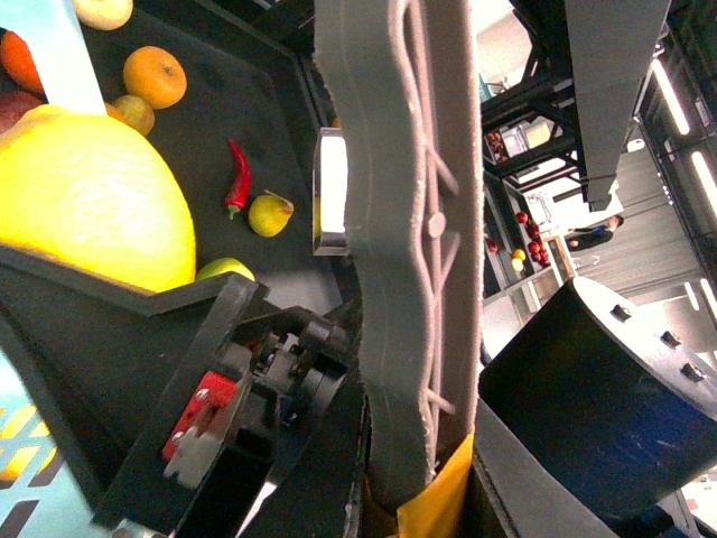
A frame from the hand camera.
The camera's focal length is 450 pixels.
Which object, the lemon at (x=90, y=202) or the red chili at (x=243, y=179), has more distance to the camera?
A. the red chili
B. the lemon
A

Would the small yellow-green fruit at (x=269, y=213) go between two walls 10 centimeters apart?
A. Yes
B. No
A

Estimate the camera's range to the small yellow-green fruit at (x=269, y=213).
A. 26 centimeters
B. 52 centimeters
C. 37 centimeters
D. 73 centimeters
D

